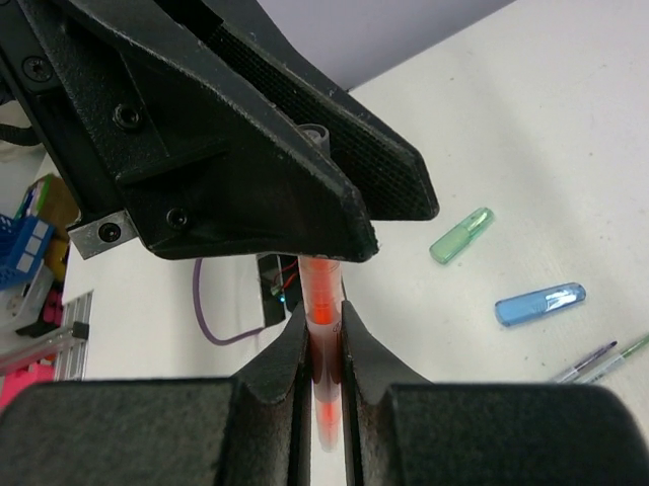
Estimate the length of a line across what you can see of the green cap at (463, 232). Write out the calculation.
Actual span: about 8.5 cm
Endpoints: (434, 258), (490, 209)
Span in the image = sqrt((490 - 434)^2 + (258 - 209)^2) = 74 px
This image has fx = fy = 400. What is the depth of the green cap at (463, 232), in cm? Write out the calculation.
Depth = focal length * actual span / span in the image = 400 * 8.5 / 74 = 45.9 cm
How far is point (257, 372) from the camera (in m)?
0.081
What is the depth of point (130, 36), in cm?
8.0
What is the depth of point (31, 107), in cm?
9.9
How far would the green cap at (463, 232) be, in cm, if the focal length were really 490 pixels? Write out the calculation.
Depth = focal length * actual span / span in the image = 490 * 8.5 / 74 = 56.3 cm
